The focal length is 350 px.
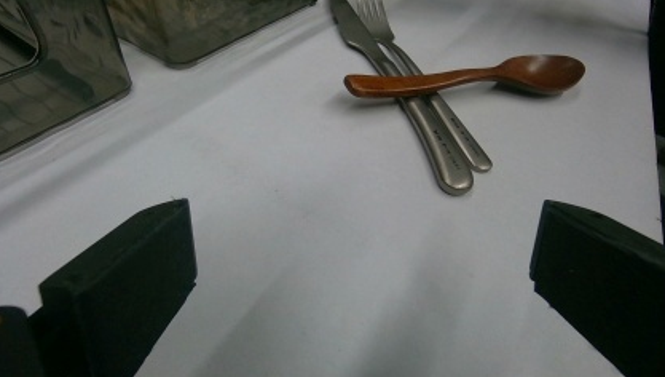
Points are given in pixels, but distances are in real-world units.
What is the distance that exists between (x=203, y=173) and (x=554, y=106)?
23.1cm

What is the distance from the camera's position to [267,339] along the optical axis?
11.6cm

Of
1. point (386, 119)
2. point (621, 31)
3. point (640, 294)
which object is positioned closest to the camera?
point (640, 294)

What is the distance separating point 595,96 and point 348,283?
0.246 metres

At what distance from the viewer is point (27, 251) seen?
0.403ft

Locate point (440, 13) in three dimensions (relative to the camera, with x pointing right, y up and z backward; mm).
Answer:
(98, 157, -310)

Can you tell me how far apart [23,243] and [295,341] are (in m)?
0.105

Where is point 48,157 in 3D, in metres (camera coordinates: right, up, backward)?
(-0.125, 0.014, -0.151)

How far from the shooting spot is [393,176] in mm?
172

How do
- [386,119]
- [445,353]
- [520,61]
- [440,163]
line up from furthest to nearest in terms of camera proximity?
1. [520,61]
2. [386,119]
3. [440,163]
4. [445,353]

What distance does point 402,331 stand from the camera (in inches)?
4.89

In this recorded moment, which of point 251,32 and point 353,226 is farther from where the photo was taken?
point 251,32

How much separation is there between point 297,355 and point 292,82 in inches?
6.08

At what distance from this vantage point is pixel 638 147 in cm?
21.8

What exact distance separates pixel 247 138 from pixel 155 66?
3.20 inches

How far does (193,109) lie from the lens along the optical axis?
0.183m

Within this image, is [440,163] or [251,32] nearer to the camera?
[440,163]

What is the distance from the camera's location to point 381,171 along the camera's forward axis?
173 millimetres

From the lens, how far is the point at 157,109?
0.588ft

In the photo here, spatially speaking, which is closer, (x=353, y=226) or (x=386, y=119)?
(x=353, y=226)

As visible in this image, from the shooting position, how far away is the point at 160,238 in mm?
68

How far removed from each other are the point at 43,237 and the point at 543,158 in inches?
9.51

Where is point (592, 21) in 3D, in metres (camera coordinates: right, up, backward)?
(0.265, 0.170, -0.351)
